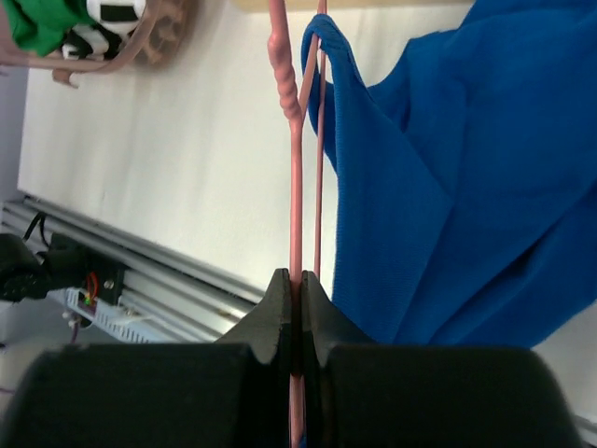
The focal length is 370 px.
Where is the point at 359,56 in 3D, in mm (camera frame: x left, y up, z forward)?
(-57, 171, 363)

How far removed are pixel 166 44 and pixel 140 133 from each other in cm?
14.6

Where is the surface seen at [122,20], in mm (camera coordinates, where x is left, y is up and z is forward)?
(191, 221, 383)

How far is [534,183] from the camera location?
27.9 centimetres

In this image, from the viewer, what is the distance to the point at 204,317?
47.1cm

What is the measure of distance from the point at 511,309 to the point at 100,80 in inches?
25.23

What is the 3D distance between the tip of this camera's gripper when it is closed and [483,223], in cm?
20.5

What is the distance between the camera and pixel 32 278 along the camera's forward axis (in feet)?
1.622

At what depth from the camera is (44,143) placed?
2.179 ft

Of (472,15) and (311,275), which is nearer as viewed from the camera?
(311,275)

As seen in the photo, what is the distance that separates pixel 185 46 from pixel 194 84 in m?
0.057

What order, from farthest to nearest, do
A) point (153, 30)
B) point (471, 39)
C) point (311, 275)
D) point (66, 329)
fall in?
1. point (66, 329)
2. point (153, 30)
3. point (471, 39)
4. point (311, 275)

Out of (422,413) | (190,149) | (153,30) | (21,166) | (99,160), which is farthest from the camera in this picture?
(21,166)

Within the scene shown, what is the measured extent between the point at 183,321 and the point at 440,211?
364mm

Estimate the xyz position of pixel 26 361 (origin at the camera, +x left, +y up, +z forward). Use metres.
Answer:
(0.539, -0.261, 0.706)

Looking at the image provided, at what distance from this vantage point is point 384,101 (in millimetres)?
329

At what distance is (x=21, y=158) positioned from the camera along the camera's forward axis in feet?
2.323

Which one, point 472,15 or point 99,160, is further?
point 99,160

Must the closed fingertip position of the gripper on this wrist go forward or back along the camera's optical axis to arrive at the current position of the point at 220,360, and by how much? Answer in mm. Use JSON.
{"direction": "back", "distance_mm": 117}

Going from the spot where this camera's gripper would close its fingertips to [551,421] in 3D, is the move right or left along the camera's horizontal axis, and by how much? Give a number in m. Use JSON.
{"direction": "right", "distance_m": 0.022}

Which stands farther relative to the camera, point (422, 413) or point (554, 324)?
point (554, 324)

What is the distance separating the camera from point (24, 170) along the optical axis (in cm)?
70.2

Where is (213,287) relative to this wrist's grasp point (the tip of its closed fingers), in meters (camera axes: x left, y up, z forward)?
(0.111, -0.056, 0.315)

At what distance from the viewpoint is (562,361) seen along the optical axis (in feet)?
0.935

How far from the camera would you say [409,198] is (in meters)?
0.269

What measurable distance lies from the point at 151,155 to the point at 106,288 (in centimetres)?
21.9

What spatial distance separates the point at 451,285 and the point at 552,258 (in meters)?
0.074
